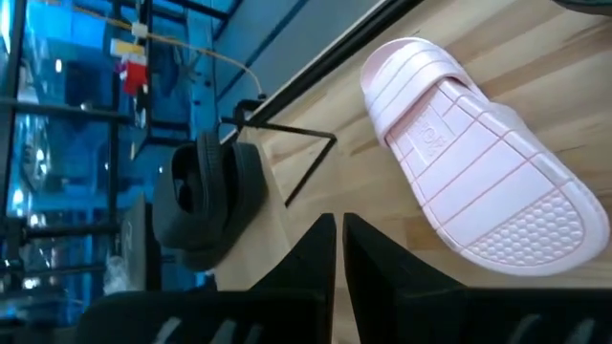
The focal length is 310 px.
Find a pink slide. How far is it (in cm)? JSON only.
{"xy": [478, 182], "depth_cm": 23.4}
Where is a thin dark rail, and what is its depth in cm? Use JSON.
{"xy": [312, 168], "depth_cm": 51.3}
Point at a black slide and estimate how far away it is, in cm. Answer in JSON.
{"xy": [207, 200], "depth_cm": 28.5}
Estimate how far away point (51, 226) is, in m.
1.225
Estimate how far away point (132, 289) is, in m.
1.044
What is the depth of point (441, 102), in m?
0.270
